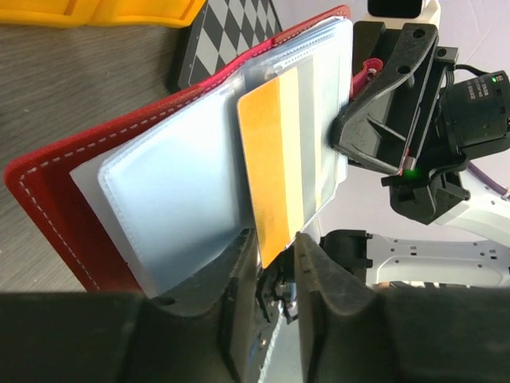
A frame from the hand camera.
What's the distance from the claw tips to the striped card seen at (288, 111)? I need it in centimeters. 5.2 cm
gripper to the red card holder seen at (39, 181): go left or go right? left
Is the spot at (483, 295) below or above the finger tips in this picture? below
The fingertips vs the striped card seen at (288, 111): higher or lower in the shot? lower
